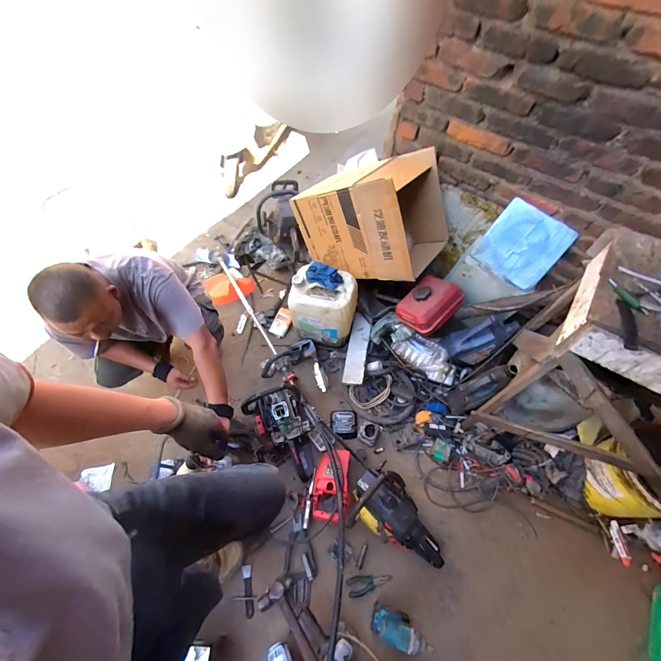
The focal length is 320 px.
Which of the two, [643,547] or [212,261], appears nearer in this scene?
[643,547]

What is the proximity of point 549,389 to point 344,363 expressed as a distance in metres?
0.812

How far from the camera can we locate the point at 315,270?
135.4cm

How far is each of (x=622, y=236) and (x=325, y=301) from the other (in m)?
0.938

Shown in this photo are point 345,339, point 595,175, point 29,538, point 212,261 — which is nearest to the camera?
point 29,538

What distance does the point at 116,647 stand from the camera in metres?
0.298

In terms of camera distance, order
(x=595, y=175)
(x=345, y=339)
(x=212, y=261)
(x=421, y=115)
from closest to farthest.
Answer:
(x=595, y=175), (x=421, y=115), (x=345, y=339), (x=212, y=261)

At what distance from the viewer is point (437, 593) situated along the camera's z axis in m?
1.109

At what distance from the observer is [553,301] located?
3.801 ft

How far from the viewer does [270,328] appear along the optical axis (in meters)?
1.863

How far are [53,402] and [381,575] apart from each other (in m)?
1.168

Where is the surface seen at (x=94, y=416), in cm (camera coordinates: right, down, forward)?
(-34.4, 12.5, 47.0)

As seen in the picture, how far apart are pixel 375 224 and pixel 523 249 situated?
57.3 cm

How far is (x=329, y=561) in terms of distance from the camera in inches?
45.24

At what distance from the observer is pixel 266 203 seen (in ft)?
5.354

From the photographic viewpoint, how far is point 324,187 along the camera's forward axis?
132.8 cm

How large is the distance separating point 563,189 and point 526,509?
3.808 ft

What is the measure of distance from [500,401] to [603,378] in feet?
0.942

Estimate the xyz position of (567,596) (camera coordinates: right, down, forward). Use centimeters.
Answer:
(77.5, 86.8, 105.2)

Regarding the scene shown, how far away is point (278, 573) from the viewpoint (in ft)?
3.690

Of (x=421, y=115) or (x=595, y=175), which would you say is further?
(x=421, y=115)

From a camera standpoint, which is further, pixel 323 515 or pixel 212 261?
pixel 212 261

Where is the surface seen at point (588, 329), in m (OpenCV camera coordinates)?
(0.589, -0.003, 0.735)
